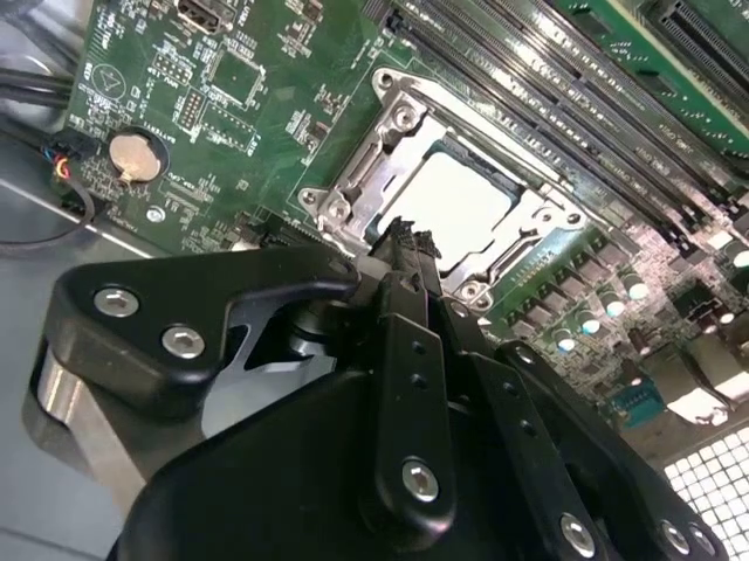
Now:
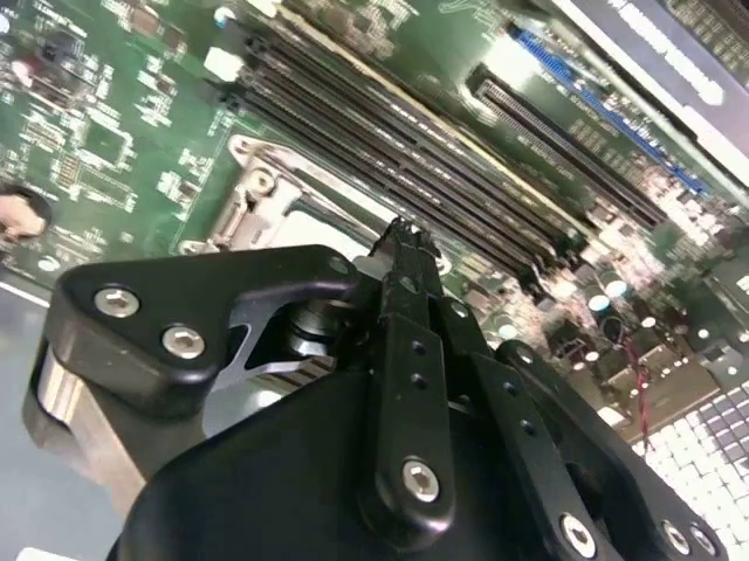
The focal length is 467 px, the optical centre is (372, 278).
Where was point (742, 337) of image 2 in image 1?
out of view
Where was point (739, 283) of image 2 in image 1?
out of view
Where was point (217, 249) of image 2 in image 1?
[343, 198]
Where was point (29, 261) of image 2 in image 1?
[136, 211]
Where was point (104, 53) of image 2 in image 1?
out of view
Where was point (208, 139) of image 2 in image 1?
[349, 73]
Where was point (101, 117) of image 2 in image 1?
[236, 47]
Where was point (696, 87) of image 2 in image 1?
out of view
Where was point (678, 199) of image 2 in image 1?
out of view
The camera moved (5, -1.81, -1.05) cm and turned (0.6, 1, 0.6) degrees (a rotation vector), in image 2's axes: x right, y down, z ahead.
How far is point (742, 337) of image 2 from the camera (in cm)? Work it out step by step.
In image 1: out of view, so can't triangulate
Depth ~ 18.8 cm
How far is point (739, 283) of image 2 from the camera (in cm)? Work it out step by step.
In image 1: out of view, so can't triangulate
Depth ~ 18.3 cm
